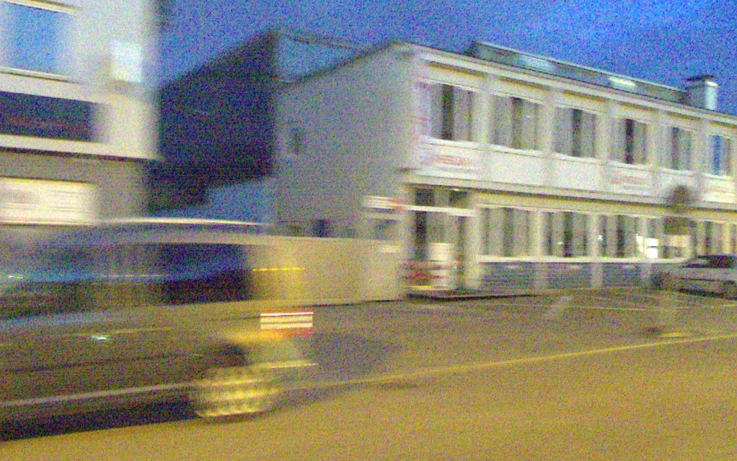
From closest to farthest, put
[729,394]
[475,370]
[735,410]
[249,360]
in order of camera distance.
[249,360] < [735,410] < [729,394] < [475,370]

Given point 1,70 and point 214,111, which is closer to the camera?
point 1,70

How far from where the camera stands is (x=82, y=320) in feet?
17.5

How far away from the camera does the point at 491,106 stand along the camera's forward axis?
21.1 metres

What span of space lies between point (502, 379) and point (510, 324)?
5063 millimetres

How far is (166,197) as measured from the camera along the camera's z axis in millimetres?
32775

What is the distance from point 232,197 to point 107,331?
857 inches

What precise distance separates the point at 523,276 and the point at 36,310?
19.2 meters

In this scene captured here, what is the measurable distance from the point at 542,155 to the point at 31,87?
15.8 metres

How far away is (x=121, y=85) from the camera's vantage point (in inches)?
554

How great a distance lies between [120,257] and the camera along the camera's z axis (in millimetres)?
5665

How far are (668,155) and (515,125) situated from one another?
8149mm

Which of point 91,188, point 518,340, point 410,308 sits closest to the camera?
point 518,340

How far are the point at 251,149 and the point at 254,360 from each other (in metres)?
20.4

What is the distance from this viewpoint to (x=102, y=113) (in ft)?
45.5

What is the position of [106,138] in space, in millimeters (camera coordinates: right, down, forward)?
(-5619, -1898, 13958)

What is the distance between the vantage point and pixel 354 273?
18227 mm

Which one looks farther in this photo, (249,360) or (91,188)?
(91,188)

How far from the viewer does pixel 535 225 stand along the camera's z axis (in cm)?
2324

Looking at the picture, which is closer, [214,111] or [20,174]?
[20,174]

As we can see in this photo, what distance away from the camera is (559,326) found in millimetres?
14444

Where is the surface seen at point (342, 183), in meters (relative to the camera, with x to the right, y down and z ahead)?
(-0.88, -1.41, 21.39)

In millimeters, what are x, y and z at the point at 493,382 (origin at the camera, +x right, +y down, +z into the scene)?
(1538, 1844, 8765)
